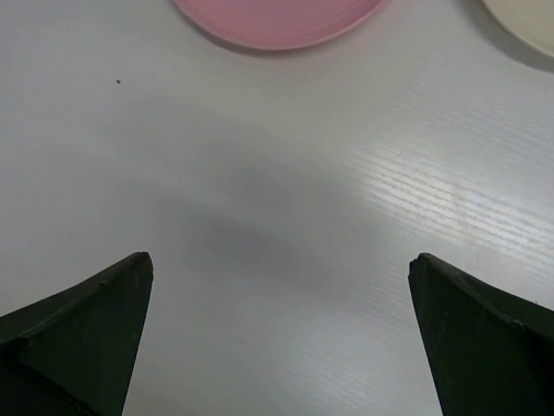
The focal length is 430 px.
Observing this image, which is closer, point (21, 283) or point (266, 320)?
point (266, 320)

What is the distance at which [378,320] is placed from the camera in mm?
319

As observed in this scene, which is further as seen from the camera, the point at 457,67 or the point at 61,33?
the point at 61,33

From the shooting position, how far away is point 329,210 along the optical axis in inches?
12.67

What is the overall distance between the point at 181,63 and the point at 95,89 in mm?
76

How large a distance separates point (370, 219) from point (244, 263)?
10.1 centimetres

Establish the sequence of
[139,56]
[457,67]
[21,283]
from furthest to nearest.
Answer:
[21,283]
[139,56]
[457,67]

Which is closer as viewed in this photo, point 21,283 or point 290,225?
point 290,225

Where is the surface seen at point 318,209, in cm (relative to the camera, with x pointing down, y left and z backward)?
(0.1, -3.1, -32.3)

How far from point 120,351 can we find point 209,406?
25.1cm

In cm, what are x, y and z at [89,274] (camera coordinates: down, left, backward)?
(5.4, 15.3, -35.5)

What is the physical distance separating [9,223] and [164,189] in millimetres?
141

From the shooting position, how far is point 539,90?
29.5 cm

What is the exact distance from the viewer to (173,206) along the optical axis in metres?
0.341

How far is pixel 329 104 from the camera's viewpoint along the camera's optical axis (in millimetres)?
319

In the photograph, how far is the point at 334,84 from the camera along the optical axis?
0.317m

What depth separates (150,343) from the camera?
1.146 ft

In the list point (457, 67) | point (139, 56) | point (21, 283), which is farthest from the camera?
point (21, 283)

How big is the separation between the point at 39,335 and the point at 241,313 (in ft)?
0.854

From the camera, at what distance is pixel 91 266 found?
35.5 centimetres

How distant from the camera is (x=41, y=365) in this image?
0.083 meters

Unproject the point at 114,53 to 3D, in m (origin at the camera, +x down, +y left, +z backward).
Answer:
(-0.123, 0.129, -0.344)

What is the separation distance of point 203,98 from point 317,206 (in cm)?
12.0
